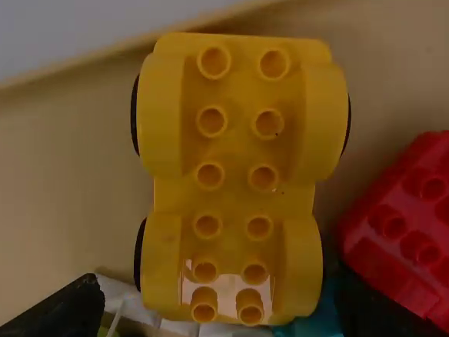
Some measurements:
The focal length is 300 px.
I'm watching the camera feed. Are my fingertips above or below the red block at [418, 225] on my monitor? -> In the picture, the fingertips are below the red block at [418, 225].
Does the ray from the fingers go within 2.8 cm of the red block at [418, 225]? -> no
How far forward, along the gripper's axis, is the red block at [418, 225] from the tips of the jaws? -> Looking down the gripper's axis, the fingertips are behind the red block at [418, 225] by 1.2 cm.
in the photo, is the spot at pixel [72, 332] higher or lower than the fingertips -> The spot at pixel [72, 332] is lower in the photo.
